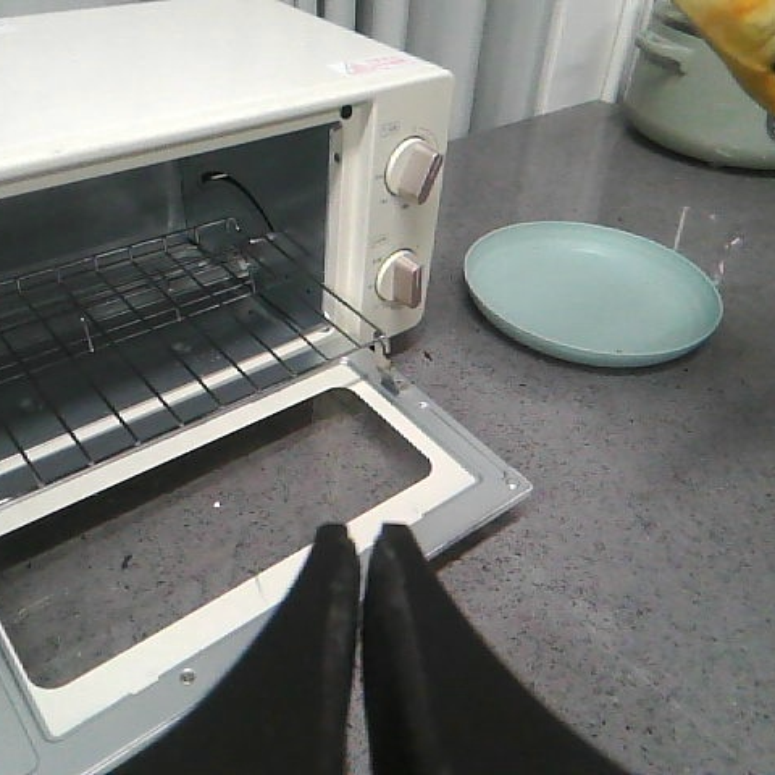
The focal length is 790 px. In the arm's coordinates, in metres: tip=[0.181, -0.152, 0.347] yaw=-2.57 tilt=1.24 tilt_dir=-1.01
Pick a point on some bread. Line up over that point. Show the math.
Bread: pixel (770, 42)
Spot straight below the gripper: below the image
Offset right in the image ≈ 0.177 m
Offset up in the image ≈ 0.289 m
Image right, in the arm's axes = (cos(yaw), sin(yaw)) = (cos(-2.57), sin(-2.57)) = (-0.841, -0.541)
Image up, in the arm's axes = (-sin(yaw), cos(yaw)) = (0.541, -0.841)
Move = offset right × image right + offset up × image up = 0.177 × (-0.841, -0.541) + 0.289 × (0.541, -0.841) = (0.007, -0.339) m
Goal = tip + move = (0.181, -0.152) + (0.007, -0.339) = (0.188, -0.491) m
Distance to move = √(0.007² + (-0.339)²) = 0.339 m
Lined up before the move (within 0.02 m)? 0.339 ≥ 0.02, so no
